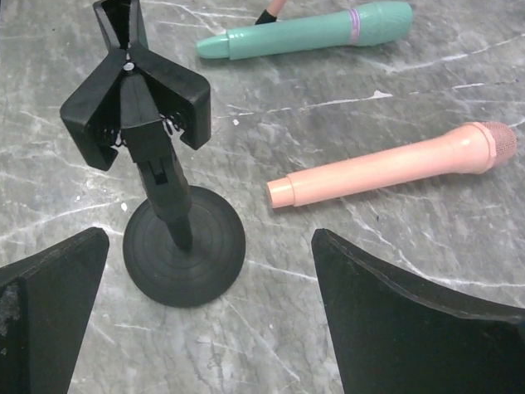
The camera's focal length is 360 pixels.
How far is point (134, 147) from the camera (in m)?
0.126
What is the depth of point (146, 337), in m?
0.302
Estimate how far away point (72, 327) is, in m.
0.118
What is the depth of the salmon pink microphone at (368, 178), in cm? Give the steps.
Actual size ≈ 23.1 cm
Opposite edges: (272, 206), (515, 136)
Apparent size = √((515 − 272)² + (206 − 136)²) = 253 px
Depth = focal length × actual size ÷ apparent size = 360 × 23.1 ÷ 253 = 32.9 cm
